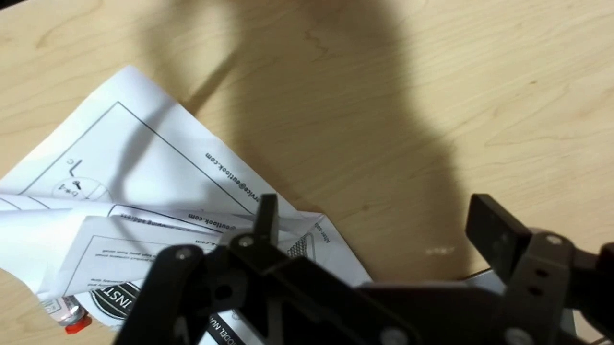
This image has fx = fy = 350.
- closest to lens, the spot at x=12, y=244 or the small red-capped bottle at x=72, y=316: The spot at x=12, y=244.
- depth of the spot at x=600, y=206: 344mm.
- the spot at x=123, y=308 observed depth: 305mm.
- viewer distance to the spot at x=71, y=311: 300mm.
